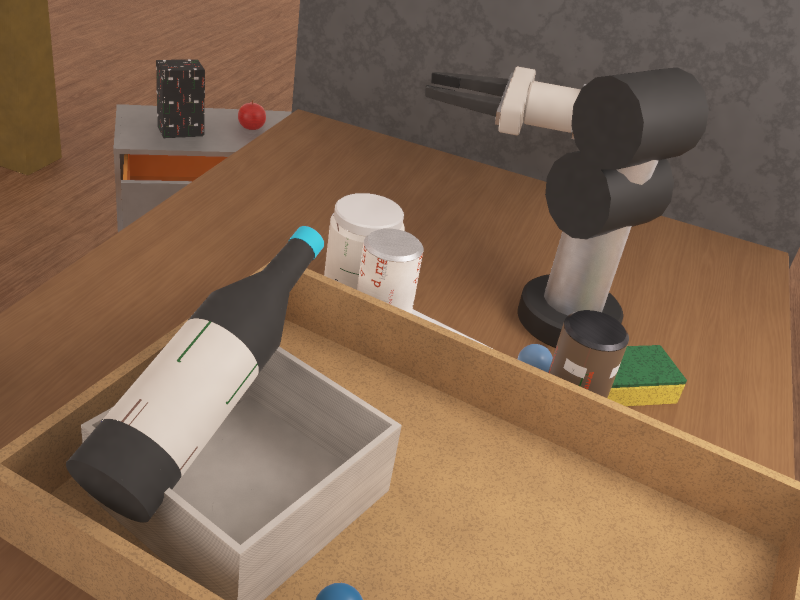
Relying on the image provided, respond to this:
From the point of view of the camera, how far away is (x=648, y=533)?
0.791 m

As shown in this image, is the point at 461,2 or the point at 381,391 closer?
the point at 381,391

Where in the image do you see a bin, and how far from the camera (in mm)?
[266,477], 776 mm

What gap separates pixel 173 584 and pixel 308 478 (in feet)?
0.679

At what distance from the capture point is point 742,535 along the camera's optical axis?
80.6 cm

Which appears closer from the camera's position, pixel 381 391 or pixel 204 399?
pixel 204 399

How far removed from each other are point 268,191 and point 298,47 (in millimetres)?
339

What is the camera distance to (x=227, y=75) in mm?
4047

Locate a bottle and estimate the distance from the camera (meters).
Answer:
(190, 387), 0.663 meters

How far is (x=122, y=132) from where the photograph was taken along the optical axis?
1.931 metres

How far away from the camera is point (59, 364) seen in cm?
86.8

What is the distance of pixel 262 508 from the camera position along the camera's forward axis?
29.35 inches

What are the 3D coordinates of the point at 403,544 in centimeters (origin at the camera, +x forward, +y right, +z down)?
(73.9, 0.3, 21.4)

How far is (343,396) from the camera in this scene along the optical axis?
76.6 centimetres

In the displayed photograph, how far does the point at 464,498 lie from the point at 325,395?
0.163 m

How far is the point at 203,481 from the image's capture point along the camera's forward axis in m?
0.761

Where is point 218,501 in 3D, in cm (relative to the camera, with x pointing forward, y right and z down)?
(74.5, -16.0, 17.7)

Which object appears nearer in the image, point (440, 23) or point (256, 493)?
point (256, 493)

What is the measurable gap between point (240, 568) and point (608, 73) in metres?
0.952
